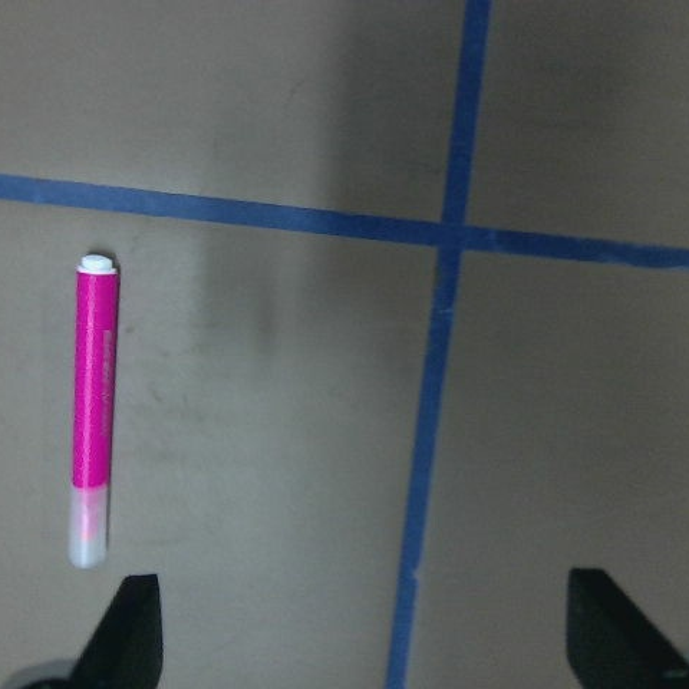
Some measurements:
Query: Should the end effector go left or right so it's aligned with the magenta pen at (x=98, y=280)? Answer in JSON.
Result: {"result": "left"}
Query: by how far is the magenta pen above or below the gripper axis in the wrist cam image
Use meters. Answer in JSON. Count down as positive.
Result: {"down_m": -0.072}
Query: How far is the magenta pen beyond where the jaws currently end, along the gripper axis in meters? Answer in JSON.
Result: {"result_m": 0.110}
